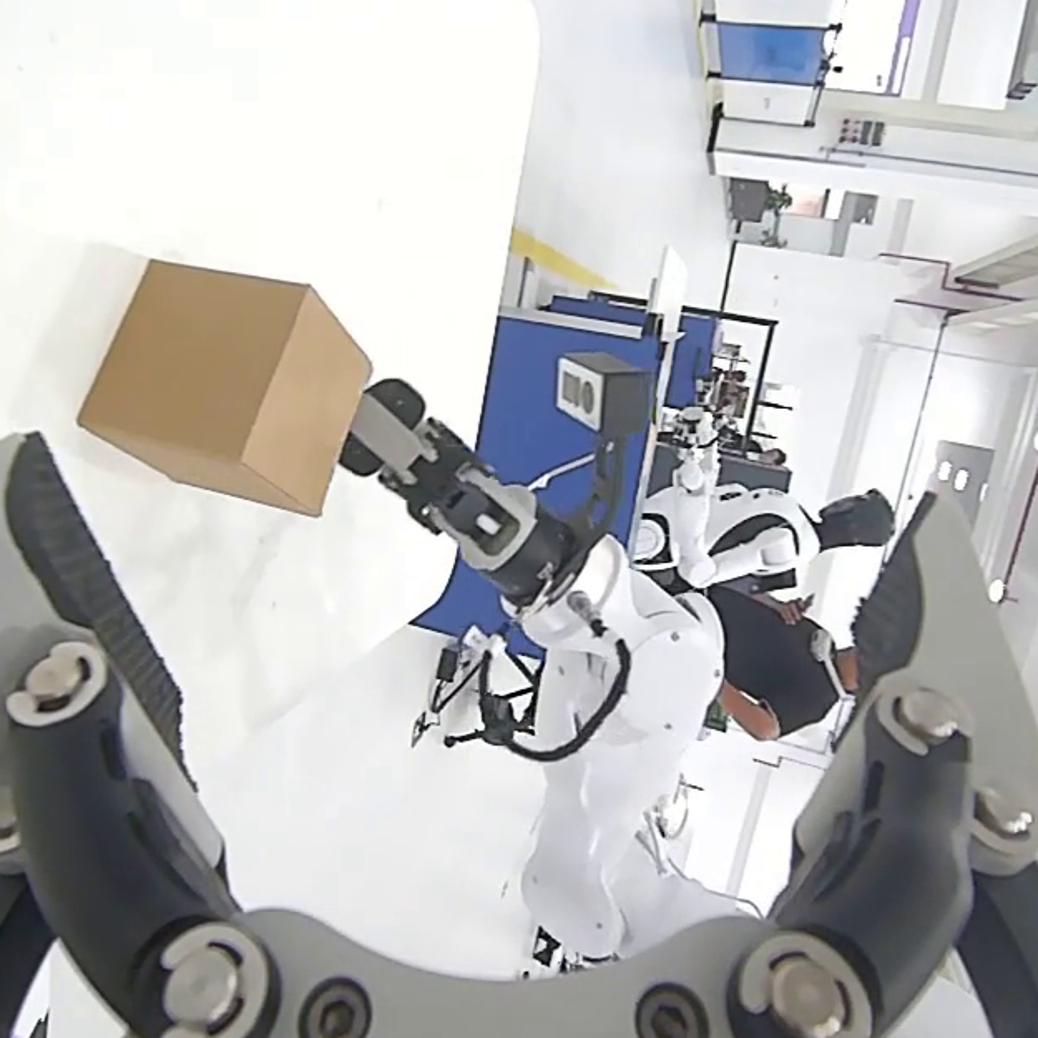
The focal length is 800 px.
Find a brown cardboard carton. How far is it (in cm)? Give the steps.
Location: (226, 382)
Edges: (115, 338), (349, 422)
Size in pixels = √((349 − 115)² + (422 − 338)²) = 249 px
Real size ≈ 10.7 cm
Distance from the camera = focal length × real size / size in pixels = 800 × 10.7 / 249 = 34.4 cm
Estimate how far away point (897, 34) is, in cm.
616.0
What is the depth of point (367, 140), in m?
0.51
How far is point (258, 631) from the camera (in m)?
0.51
